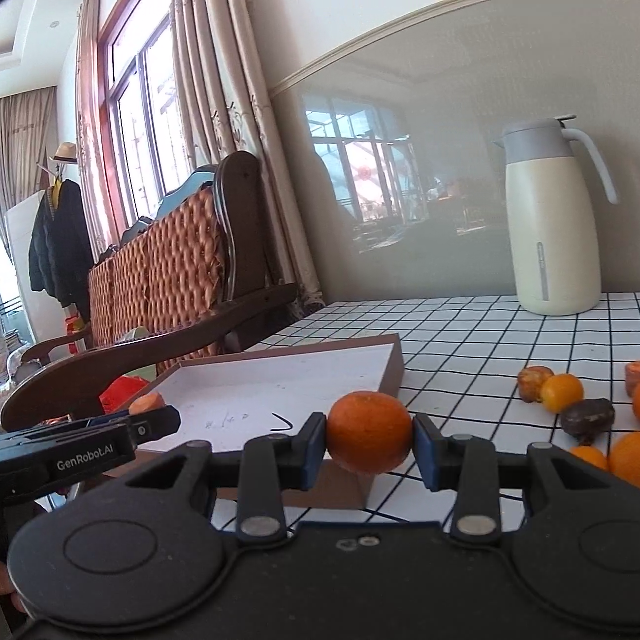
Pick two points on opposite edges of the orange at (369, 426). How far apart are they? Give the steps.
Physical size ≈ 3.0 cm
Edge pixels: (369, 391), (369, 475)
Apparent size = 475 − 391 = 84 px
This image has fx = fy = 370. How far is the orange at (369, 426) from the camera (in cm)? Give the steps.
Distance = focal length × physical size ÷ apparent size = 370 × 3.0 ÷ 84 = 13.2 cm
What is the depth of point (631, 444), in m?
0.169
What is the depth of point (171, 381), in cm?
46.6
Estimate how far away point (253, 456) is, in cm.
8.1
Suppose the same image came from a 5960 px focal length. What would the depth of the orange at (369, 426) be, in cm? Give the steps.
Distance = focal length × physical size ÷ apparent size = 5960 × 3.0 ÷ 84 = 212.9 cm
